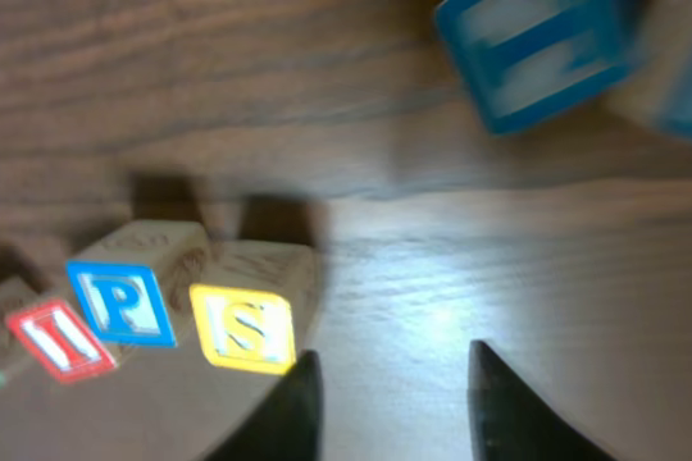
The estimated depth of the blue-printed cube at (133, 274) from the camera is 5 in.
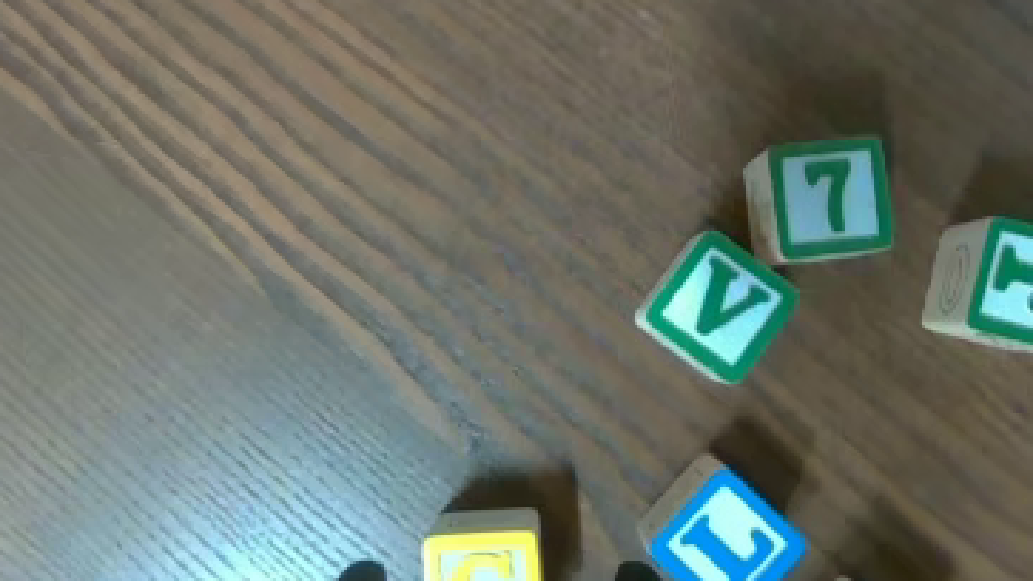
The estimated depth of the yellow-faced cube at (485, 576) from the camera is 9 in.
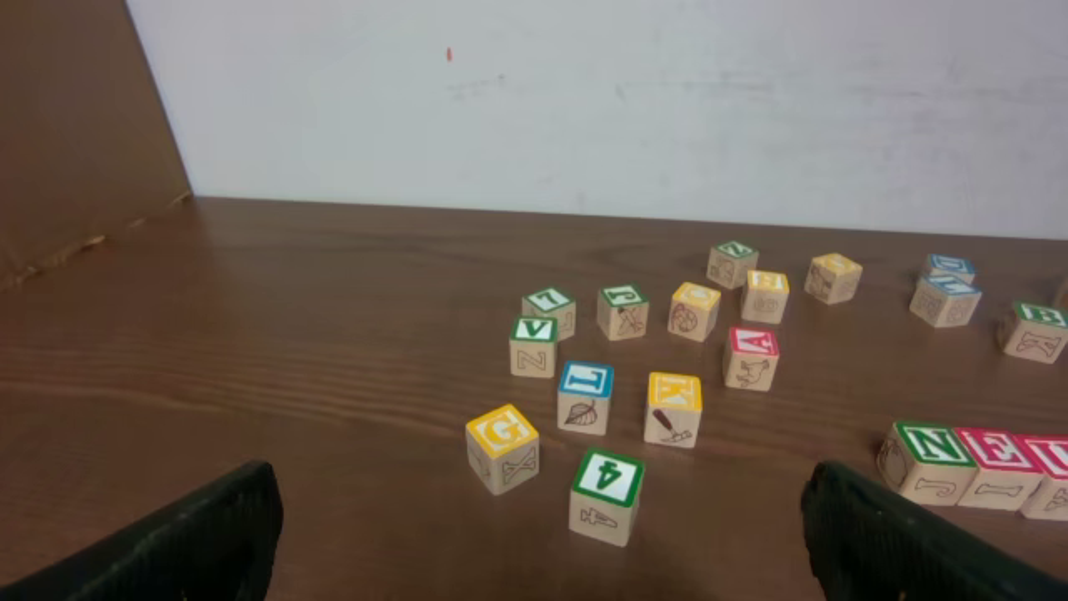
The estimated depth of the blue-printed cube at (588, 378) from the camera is 13 in.
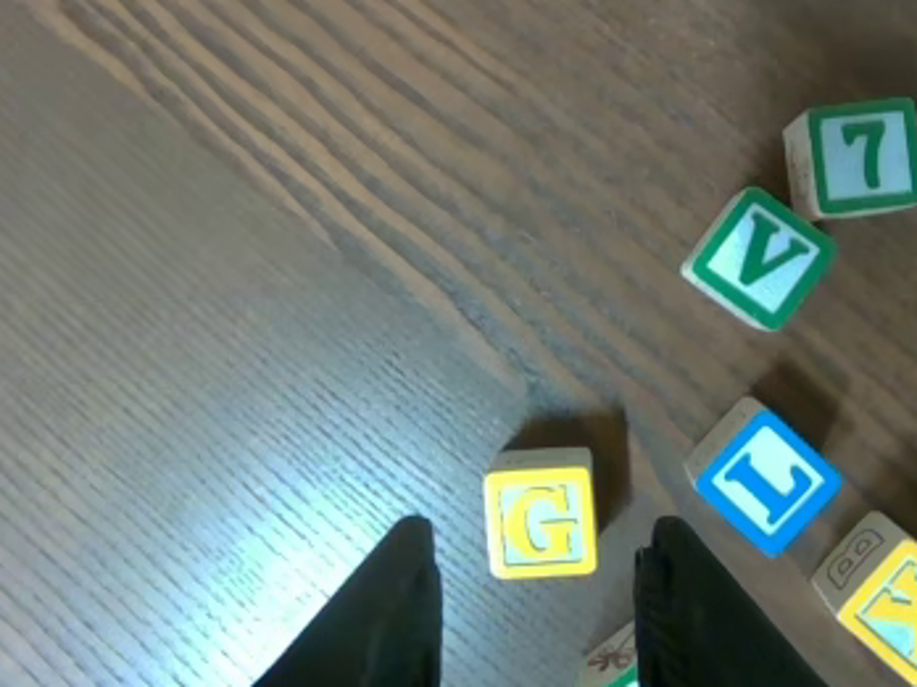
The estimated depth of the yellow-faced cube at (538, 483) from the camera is 9 in.
